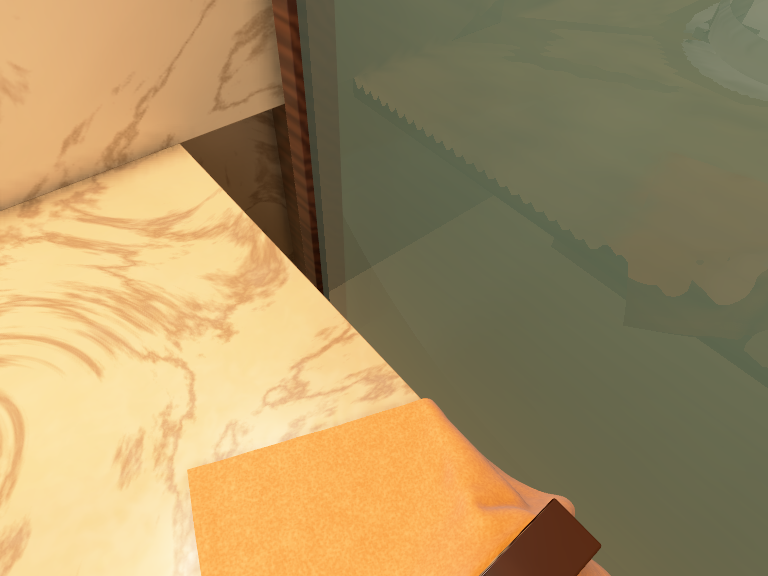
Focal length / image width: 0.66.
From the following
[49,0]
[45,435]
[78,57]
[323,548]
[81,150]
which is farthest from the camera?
[81,150]

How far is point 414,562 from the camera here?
40.4cm

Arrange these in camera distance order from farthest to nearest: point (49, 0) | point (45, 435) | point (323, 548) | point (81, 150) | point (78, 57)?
1. point (81, 150)
2. point (78, 57)
3. point (49, 0)
4. point (45, 435)
5. point (323, 548)

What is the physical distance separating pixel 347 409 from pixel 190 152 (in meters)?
0.752

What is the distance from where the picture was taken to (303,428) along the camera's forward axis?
484mm

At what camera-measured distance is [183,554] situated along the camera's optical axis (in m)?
0.412

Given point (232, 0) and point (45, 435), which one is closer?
point (45, 435)

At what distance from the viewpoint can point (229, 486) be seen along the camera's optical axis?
1.457ft

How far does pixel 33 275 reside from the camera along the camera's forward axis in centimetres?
59.2

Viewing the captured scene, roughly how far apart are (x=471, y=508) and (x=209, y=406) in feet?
0.857

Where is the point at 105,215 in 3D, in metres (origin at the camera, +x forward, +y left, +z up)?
(0.659, 0.359, 0.093)

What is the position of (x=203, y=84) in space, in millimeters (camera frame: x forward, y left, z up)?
(728, 257, 290)

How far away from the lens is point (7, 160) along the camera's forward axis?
0.626m

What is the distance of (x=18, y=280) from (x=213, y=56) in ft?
1.259

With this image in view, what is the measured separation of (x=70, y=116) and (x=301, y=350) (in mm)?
428

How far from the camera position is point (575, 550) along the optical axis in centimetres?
33.2

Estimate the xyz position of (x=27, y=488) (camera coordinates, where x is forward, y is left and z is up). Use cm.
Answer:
(44.1, 30.7, -17.3)

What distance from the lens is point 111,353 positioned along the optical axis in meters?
0.529

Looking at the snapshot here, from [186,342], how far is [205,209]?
0.688ft

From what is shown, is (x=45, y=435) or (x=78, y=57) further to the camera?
(x=78, y=57)

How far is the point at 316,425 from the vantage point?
48.6 cm

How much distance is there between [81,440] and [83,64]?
1.449 feet

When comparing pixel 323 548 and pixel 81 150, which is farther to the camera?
pixel 81 150
